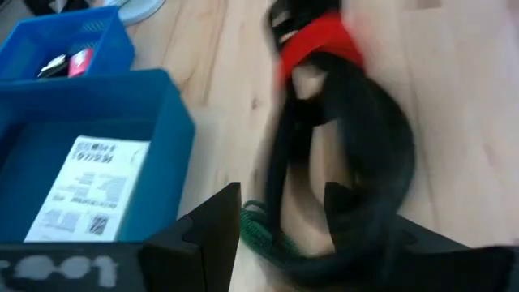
> Would the big blue bin at (126, 105) be on the right or left hand side of a person looking over the camera's shoulder?
Left.
> If a grasp were aimed at the exact centre of this view, on which side of the big blue bin at (126, 105) would the gripper close, left or right?
Right.
